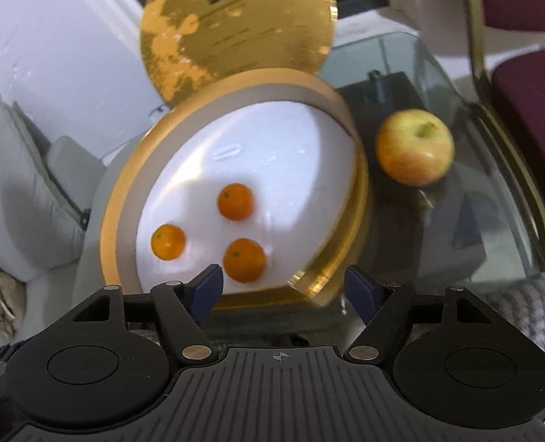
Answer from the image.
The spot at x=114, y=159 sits 0.665 m from the camera.
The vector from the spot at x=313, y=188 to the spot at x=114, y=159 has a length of 0.603 m.
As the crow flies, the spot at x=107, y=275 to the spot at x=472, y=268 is 0.456 m.
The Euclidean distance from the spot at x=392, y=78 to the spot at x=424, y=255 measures 0.314 m.
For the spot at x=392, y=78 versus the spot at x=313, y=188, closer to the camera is the spot at x=313, y=188.
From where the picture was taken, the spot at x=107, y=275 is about 0.339 m away.
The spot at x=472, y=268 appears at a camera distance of 0.254 m.
